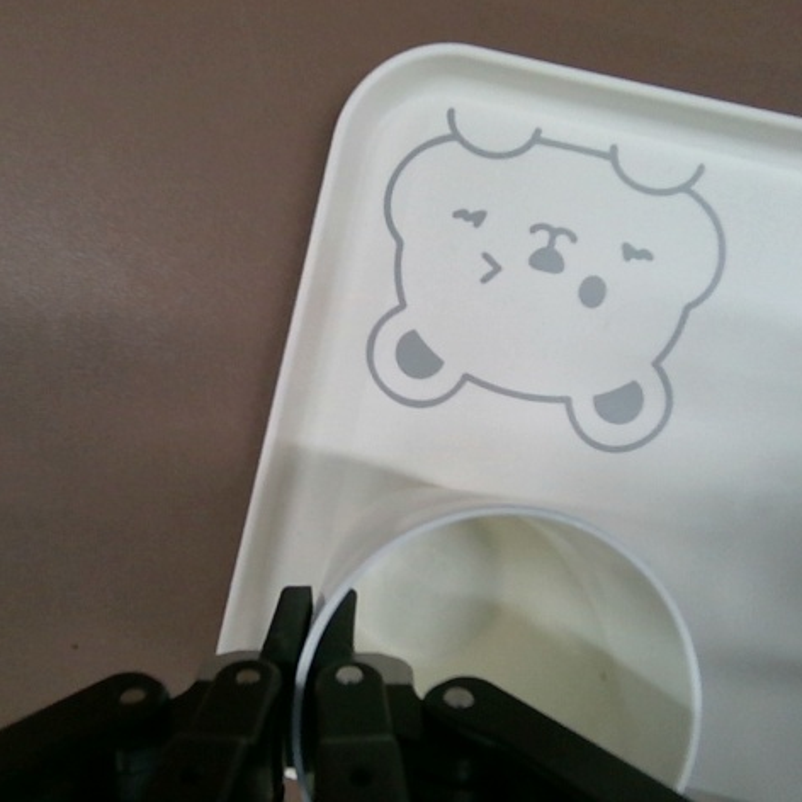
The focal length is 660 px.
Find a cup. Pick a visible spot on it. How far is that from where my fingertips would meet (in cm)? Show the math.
Where the fingertips would meet: pixel (315, 650), depth ≈ 16.4 cm
Cup: pixel (508, 593), depth ≈ 20.4 cm
Ahead = object depth − fingertip depth = 20.4 − 16.4 = 4.0 cm
Right of the fingertips ≈ 5.7 cm
Down from the fingertips ≈ -0.3 cm
Straight-line distance = √(ahead² + right² + down²) = √(4.0² + 5.7² + (-0.3)²) = 7.0 cm
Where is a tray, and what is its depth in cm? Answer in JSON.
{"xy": [598, 299], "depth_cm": 20.0}
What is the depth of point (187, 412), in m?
0.21
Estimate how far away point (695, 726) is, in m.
0.14
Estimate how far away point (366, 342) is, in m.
0.20
